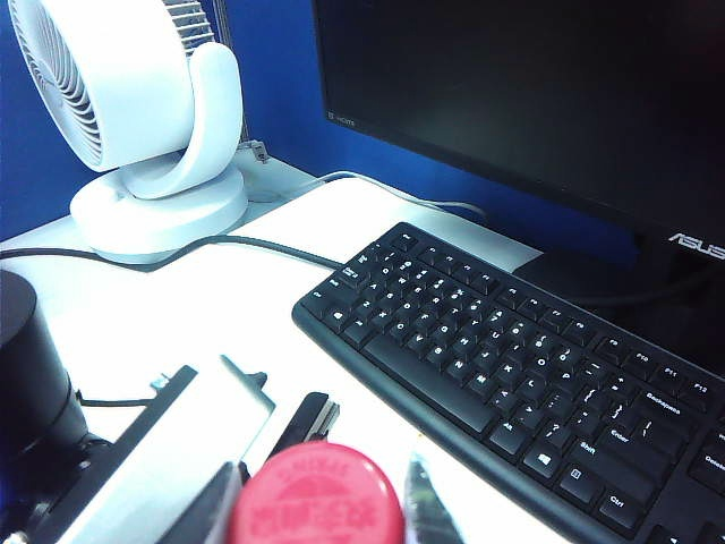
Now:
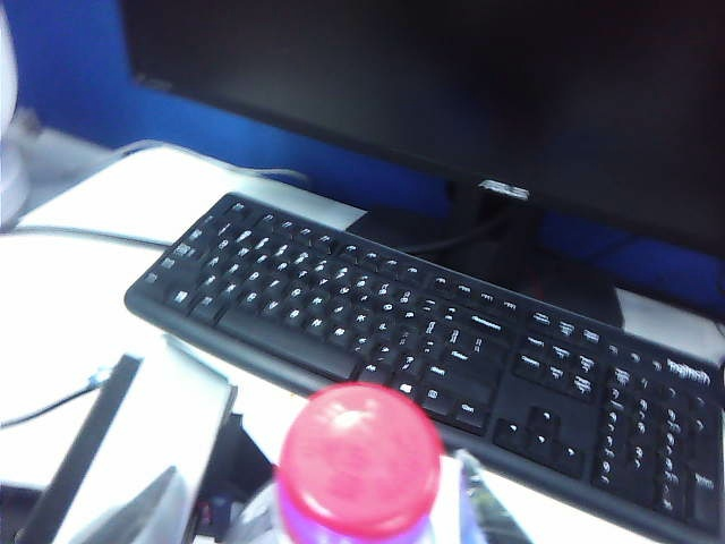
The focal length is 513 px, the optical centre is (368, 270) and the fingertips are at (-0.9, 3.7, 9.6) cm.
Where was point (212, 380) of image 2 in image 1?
[258, 402]
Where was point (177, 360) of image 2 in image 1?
[230, 380]
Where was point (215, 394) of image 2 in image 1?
[257, 415]
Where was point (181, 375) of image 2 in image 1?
[230, 393]
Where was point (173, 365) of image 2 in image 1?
[225, 383]
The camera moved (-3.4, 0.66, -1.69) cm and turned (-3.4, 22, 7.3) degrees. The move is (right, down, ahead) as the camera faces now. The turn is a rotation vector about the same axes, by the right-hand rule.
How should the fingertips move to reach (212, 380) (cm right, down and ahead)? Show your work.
Match in image 1: (258, 402)
Lens distortion: small
Without the rotation = (258, 402) rotated by (3.4, -22, -7.3) degrees = (46, 418)
Parallax in x = 46 - 212 = -166 px
Pixels from centre = 46 - 368 = -322 px
Depth = (focal length * move right - pixels from centre * move ahead) / parallax = (513 * (-3.4) - (-322) * (-1.69)) / (-166) = (-1744.2 - 544.18) / (-166) = -2288.38 / (-166) = 13.8 cm
Right of the camera = (x - centre x) * depth / focal length = (212 - 368) * 13.8 / 513 = -4.2 cm
Down from the camera = (y - centre y) * depth / focal length = (380 - 270) * 13.8 / 513 = 3.0 cm
From the fingertips = (right, down, depth) - fingertips = (-4.2, 3.0, 13.8) - (-0.9, 3.7, 9.6) = (-3.3, -0.7, 4.2) cm
Would the fingertips close on that exact spot? no
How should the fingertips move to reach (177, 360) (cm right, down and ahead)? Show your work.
Match in image 1: (230, 380)
Lens distortion: small
Without the rotation = (230, 380) rotated by (3.4, -22, -7.3) degrees = (3, 401)
Parallax in x = 3 - 177 = -174 px
Pixels from centre = 3 - 368 = -365 px
Depth = (focal length * move right - pixels from centre * move ahead) / parallax = (513 * (-3.4) - (-365) * (-1.69)) / (-174) = (-1744.2 - 616.85) / (-174) = -2361.05 / (-174) = 13.6 cm
Right of the camera = (x - centre x) * depth / focal length = (177 - 368) * 13.6 / 513 = -5.1 cm
Down from the camera = (y - centre y) * depth / focal length = (360 - 270) * 13.6 / 513 = 2.4 cm
From the fingertips = (right, down, depth) - fingertips = (-5.1, 2.4, 13.6) - (-0.9, 3.7, 9.6) = (-4.2, -1.3, 4.0) cm
Would the fingertips close on that exact spot? no
